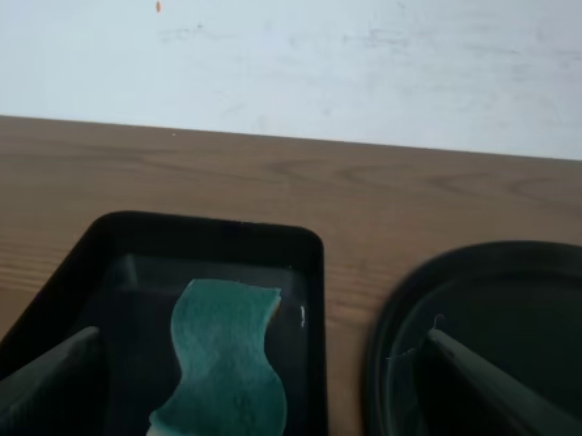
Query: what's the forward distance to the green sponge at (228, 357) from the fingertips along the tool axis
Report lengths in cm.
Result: 11.6 centimeters
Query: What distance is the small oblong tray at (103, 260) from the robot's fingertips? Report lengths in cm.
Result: 29.0 centimeters
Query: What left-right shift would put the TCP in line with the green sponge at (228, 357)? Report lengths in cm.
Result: 2.1 centimeters left
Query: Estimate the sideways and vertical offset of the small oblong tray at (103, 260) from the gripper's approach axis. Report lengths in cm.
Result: 13.3 centimeters left, 12.7 centimeters down
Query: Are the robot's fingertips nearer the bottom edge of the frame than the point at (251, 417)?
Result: no
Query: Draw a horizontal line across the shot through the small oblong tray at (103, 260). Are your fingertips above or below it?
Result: below
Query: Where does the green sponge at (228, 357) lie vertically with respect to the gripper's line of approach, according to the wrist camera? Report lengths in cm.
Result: 12.3 centimeters down
